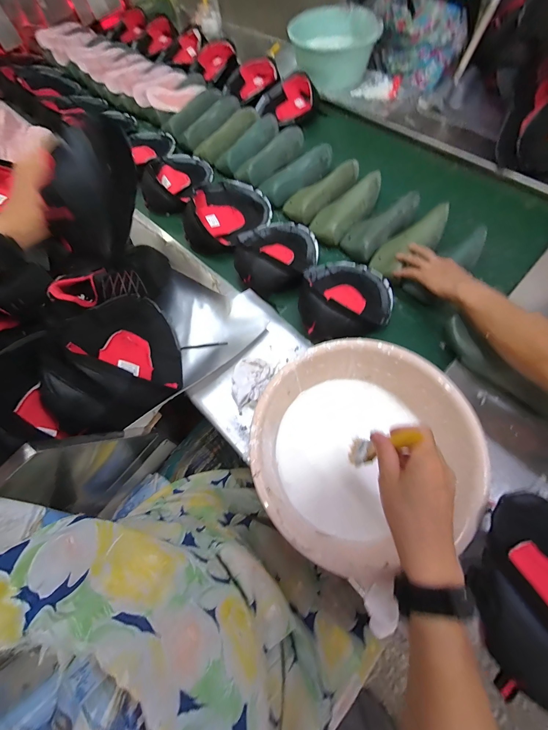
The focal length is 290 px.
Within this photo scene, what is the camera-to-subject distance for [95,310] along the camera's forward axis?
496 millimetres

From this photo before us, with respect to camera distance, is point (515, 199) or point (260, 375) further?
point (515, 199)

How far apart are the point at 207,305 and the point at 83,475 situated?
39.8 centimetres

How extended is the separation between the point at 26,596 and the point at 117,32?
7.648 ft

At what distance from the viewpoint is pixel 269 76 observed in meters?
1.092

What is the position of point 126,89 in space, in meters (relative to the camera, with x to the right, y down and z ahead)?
(-0.551, -1.030, 1.095)

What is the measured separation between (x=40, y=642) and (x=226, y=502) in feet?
1.172

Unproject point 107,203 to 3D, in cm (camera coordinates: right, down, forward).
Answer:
(-22.7, -22.0, 39.9)

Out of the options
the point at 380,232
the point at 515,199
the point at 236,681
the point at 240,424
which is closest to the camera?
the point at 236,681

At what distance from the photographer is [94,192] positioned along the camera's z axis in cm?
37.4

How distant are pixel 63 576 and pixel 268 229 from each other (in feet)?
2.539

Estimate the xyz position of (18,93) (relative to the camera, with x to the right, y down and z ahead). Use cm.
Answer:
(-103.9, -110.3, 119.1)

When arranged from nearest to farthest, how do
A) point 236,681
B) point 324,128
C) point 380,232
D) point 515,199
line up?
point 236,681 < point 380,232 < point 515,199 < point 324,128

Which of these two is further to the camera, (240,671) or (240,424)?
(240,424)

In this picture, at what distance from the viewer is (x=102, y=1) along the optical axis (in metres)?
1.380

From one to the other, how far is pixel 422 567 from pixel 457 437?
228 millimetres

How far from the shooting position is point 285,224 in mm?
779

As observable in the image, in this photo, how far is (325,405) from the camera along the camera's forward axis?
1.820 ft

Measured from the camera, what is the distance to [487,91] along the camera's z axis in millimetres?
997

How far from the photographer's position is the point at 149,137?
1.000 meters

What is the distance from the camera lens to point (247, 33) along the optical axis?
1.341 metres

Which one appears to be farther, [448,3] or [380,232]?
[448,3]

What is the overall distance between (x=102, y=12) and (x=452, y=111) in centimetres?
173.3
